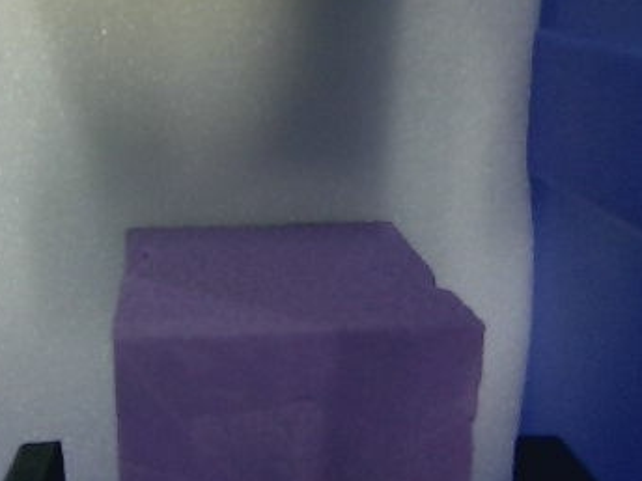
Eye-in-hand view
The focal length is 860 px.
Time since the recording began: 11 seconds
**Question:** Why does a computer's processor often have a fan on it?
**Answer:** The fan carries heat away so the processor doesn't overheat.

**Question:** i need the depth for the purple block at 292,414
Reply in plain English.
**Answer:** 141 mm or so.

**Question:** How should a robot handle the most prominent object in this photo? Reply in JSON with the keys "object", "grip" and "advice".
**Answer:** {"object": "purple block-like object", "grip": "gentle, from both sides", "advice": "Close slowly and avoid squeezing hard, as the material may be soft."}

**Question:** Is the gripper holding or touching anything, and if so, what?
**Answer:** Nothing, as far as can be seen

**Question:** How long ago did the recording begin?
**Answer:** The recording began 11 seconds ago.

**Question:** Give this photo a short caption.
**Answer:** Purple block-like object on a pale surface

